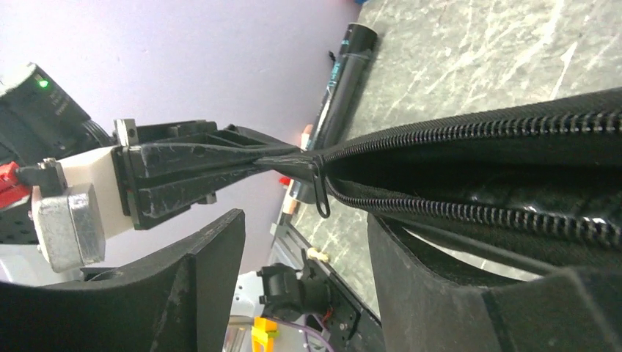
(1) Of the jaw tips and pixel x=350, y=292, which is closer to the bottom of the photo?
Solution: pixel x=350, y=292
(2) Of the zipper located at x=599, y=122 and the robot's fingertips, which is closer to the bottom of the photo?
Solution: the robot's fingertips
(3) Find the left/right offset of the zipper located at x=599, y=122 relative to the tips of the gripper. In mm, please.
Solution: 65 to the right
